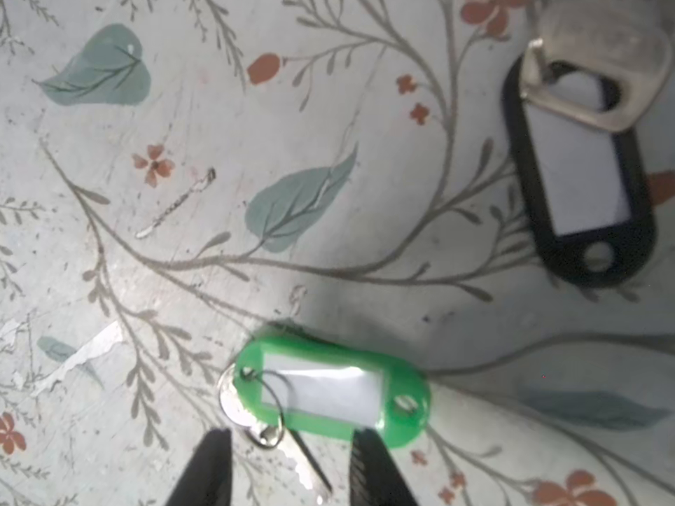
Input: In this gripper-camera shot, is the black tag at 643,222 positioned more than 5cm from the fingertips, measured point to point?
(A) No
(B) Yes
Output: B
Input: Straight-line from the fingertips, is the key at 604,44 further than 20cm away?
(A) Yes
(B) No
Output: B
